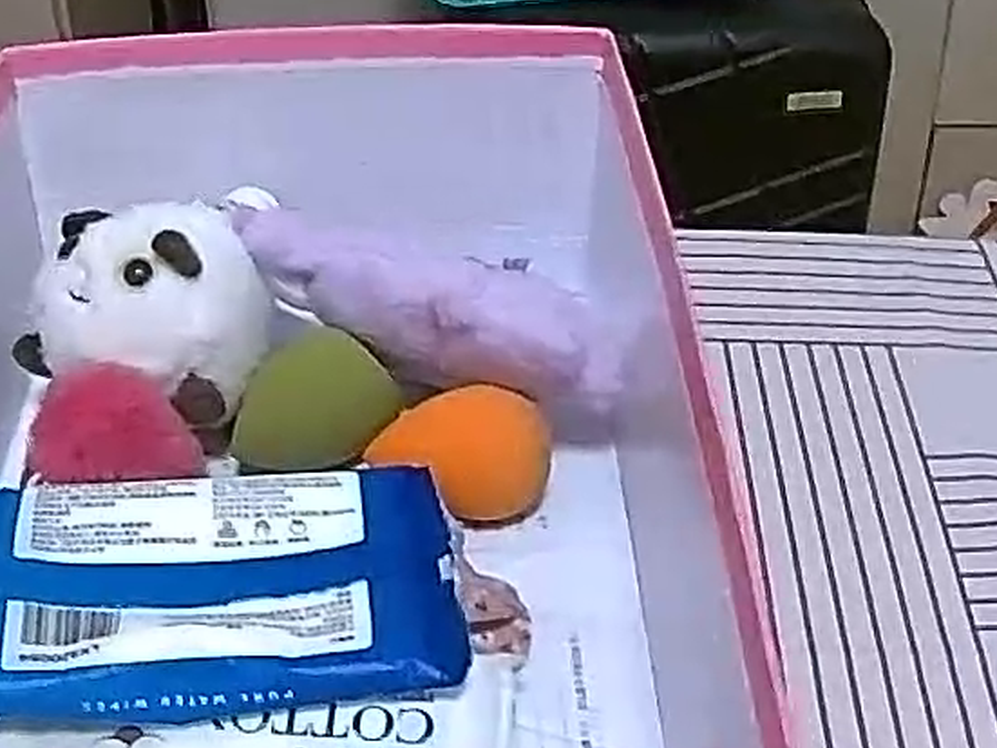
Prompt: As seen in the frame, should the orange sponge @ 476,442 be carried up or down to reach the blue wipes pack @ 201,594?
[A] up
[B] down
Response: [B]

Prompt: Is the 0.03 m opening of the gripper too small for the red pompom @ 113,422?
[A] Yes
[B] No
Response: [A]

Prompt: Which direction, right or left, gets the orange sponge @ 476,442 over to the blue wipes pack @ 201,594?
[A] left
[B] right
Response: [A]

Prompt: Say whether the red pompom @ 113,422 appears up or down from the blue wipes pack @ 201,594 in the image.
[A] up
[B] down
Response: [A]

